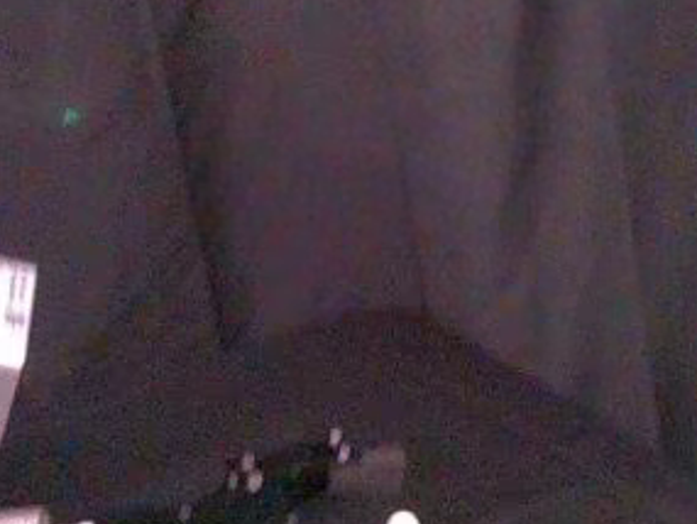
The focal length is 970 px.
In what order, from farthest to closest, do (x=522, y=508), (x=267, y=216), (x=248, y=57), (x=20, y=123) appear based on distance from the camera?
(x=267, y=216) > (x=248, y=57) > (x=20, y=123) > (x=522, y=508)

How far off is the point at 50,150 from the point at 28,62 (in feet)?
0.232

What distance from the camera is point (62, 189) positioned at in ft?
2.500

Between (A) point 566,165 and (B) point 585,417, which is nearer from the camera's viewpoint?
(B) point 585,417

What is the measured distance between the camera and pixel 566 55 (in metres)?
0.827

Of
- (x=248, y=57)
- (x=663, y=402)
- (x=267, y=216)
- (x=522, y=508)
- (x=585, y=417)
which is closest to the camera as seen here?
(x=522, y=508)

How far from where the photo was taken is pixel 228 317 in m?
0.864

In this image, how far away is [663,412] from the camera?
3.054ft

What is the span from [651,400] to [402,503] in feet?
1.338

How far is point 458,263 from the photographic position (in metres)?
0.894

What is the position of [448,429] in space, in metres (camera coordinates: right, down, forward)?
(0.071, 0.118, 0.688)

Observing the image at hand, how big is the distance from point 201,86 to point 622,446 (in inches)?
16.70

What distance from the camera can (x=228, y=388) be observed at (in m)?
0.795

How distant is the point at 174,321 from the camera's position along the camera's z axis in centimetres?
84.1

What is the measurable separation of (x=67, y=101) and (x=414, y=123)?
0.966 ft

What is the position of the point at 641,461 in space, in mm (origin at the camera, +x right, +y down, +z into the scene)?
(186, 126, 620)

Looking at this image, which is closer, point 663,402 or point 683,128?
point 683,128

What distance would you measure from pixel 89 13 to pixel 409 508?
1.420 ft

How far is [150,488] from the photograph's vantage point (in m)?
0.677

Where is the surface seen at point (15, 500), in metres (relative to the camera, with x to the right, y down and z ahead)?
(-0.237, 0.170, 0.694)

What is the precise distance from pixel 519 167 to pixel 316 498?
497 mm

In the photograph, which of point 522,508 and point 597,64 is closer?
point 522,508

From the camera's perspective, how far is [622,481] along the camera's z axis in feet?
1.982
